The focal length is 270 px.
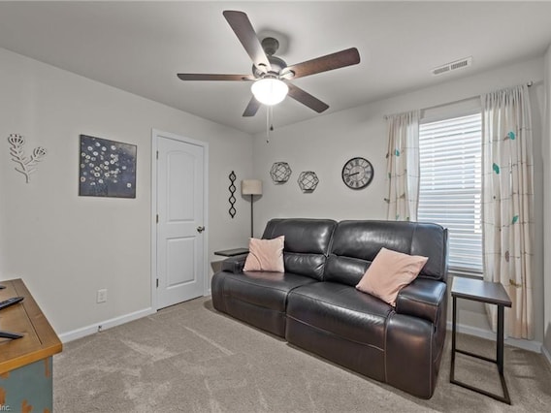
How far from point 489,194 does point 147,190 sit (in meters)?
3.58

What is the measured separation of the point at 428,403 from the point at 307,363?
2.81 feet

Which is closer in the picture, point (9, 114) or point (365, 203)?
point (9, 114)

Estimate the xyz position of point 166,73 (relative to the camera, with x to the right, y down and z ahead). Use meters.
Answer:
(-1.04, -1.27, 2.65)

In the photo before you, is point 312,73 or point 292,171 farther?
point 292,171

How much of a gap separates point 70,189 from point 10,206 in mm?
438

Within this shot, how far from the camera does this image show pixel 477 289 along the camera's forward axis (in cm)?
195

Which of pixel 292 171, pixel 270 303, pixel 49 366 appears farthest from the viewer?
pixel 292 171

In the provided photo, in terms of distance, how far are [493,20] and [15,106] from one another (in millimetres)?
3738

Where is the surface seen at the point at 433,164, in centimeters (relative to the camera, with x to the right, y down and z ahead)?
(169, -45, 284)

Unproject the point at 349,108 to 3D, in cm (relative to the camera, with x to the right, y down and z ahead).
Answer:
(96, -127, 349)

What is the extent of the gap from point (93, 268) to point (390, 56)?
135 inches

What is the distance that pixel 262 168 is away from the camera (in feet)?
15.0

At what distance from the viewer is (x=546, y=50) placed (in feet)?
7.00

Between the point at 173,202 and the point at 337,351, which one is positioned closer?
the point at 337,351

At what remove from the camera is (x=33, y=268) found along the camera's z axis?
8.04 feet

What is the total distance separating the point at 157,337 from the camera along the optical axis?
2.65 metres

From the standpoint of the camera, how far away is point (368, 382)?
6.25ft

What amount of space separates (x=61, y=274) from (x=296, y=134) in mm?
3232

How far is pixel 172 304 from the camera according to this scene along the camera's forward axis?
3528 millimetres

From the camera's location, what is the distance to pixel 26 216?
2423mm

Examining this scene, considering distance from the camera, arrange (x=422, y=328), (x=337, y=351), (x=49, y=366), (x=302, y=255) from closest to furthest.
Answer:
(x=49, y=366) < (x=422, y=328) < (x=337, y=351) < (x=302, y=255)

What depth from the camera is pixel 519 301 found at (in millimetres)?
2253
